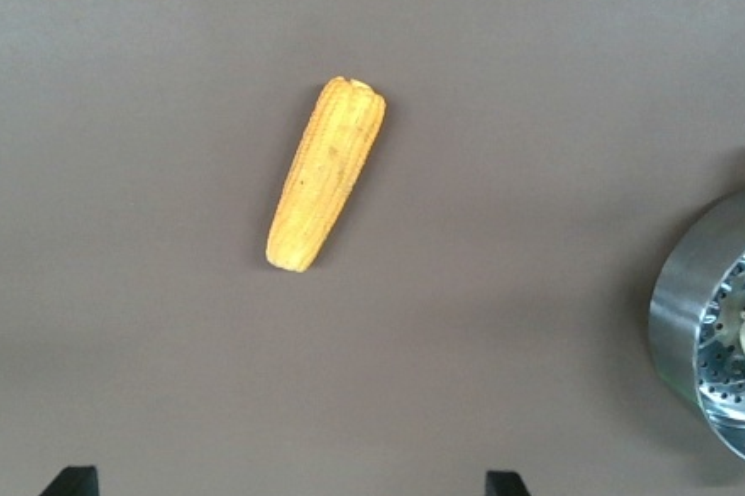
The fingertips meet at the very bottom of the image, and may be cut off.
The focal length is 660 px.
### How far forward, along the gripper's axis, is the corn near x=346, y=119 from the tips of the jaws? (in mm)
335mm along the approach axis.

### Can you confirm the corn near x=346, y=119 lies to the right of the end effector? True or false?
true

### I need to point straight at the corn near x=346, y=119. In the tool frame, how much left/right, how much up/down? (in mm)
Shift 18mm right and 117mm up.

